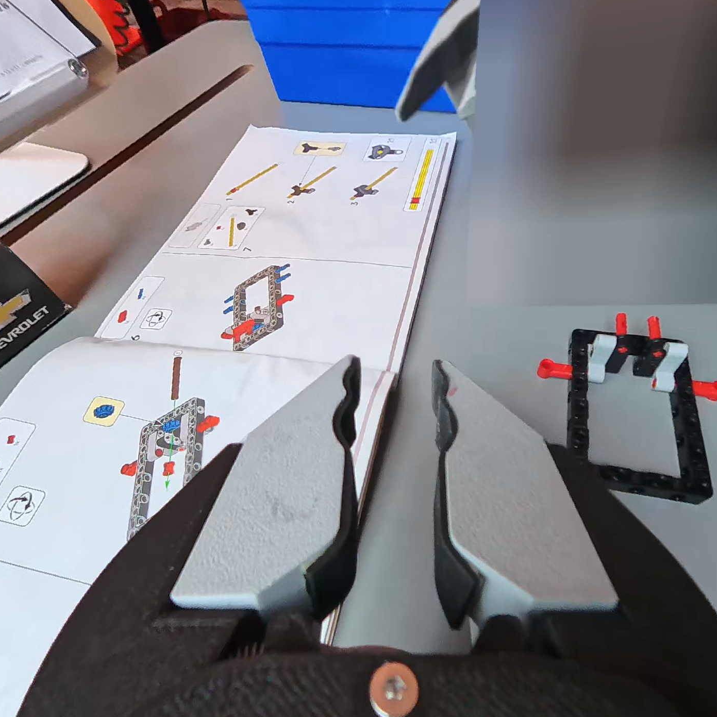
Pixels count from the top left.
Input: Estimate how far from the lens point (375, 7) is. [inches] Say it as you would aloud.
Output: fifteen inches
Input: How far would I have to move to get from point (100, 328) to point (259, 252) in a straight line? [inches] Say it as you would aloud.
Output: four inches
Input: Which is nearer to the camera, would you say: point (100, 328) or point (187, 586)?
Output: point (187, 586)
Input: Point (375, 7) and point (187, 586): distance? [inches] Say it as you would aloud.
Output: eighteen inches
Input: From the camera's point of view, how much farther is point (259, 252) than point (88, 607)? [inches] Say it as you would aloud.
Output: ten inches
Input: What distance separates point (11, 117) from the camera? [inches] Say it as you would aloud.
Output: thirteen inches
